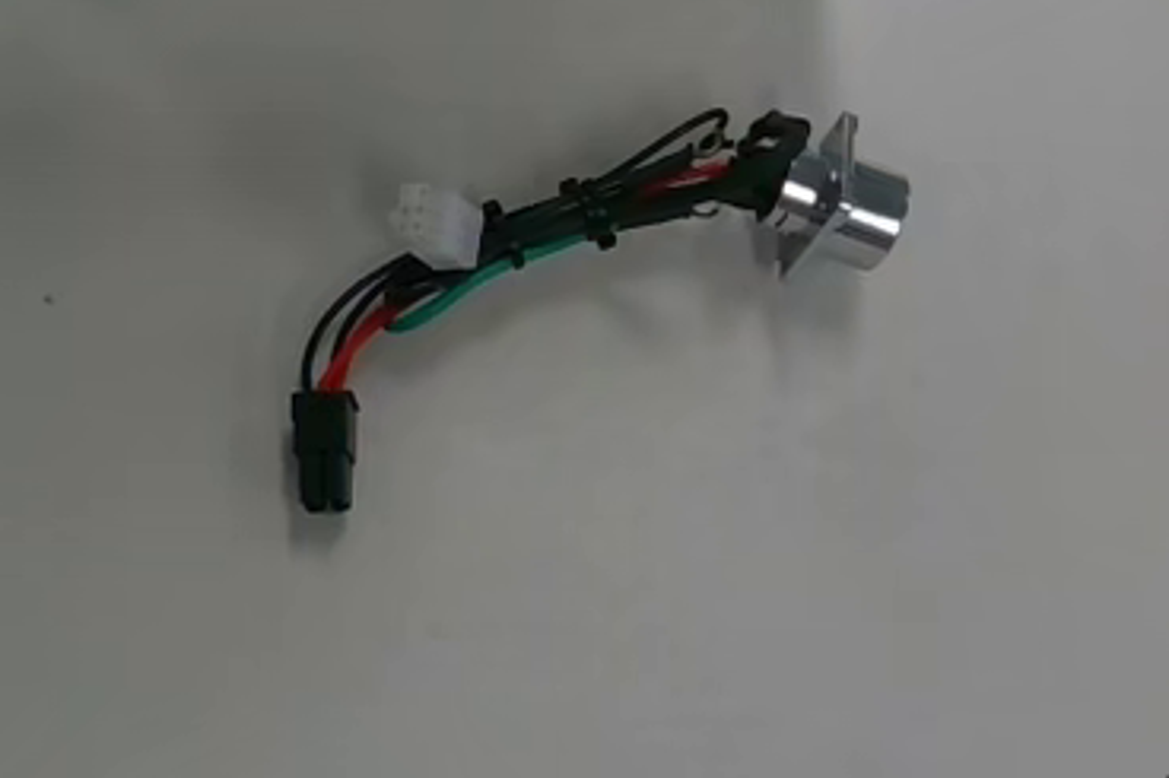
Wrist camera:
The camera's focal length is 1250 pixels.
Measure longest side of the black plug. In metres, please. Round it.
0.03
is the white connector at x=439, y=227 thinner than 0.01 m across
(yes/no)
No
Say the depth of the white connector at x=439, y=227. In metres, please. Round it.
0.28
